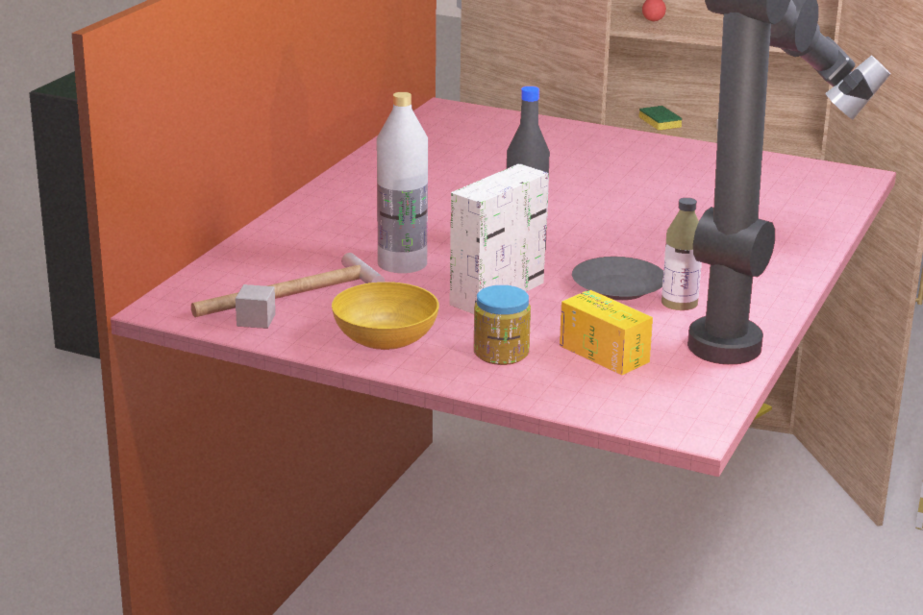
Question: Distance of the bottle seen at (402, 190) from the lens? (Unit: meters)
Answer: 2.88

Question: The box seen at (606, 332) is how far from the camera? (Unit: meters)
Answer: 2.62

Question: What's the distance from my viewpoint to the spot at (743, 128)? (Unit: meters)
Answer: 2.49

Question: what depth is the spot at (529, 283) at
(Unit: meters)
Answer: 2.89

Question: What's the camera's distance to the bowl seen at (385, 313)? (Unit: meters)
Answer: 2.77

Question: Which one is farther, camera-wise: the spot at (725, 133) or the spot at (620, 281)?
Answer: spot at (620, 281)

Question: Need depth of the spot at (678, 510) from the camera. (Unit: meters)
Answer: 3.94

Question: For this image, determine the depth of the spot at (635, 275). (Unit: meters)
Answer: 2.94

